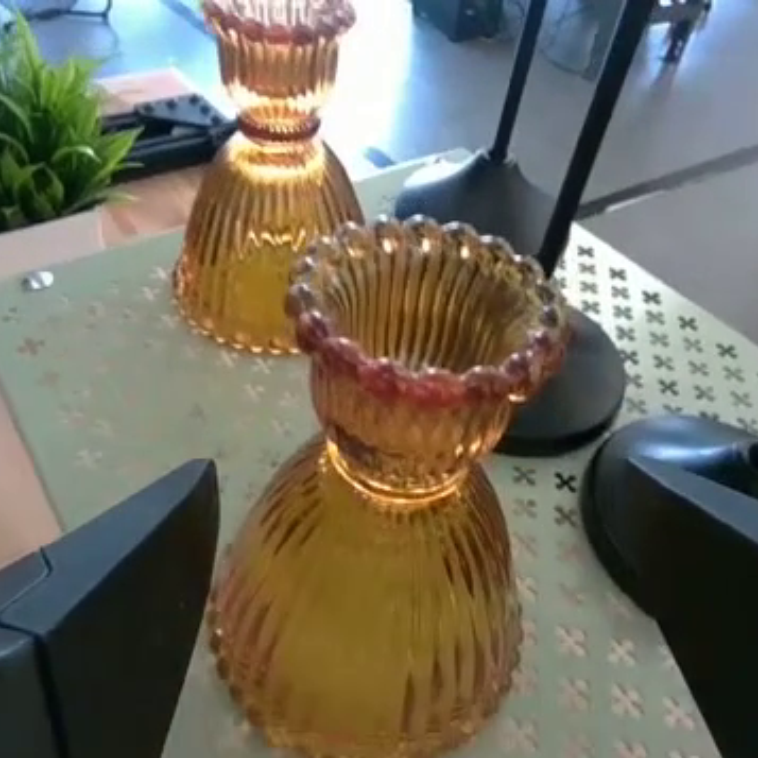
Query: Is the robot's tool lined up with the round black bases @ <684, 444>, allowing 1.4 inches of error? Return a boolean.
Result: false
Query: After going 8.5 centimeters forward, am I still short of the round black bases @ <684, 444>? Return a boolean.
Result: false
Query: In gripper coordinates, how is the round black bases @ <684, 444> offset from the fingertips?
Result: right 2.7 inches, down 0.8 inches and forward 2.4 inches
